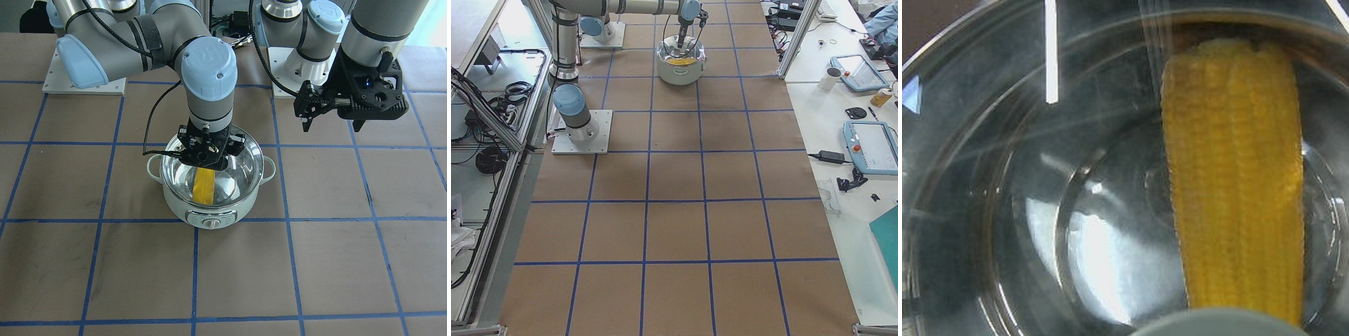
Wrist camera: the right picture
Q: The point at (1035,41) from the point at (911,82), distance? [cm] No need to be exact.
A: 4
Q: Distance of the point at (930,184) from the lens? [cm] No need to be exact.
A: 19
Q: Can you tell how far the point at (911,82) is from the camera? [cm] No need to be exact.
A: 17
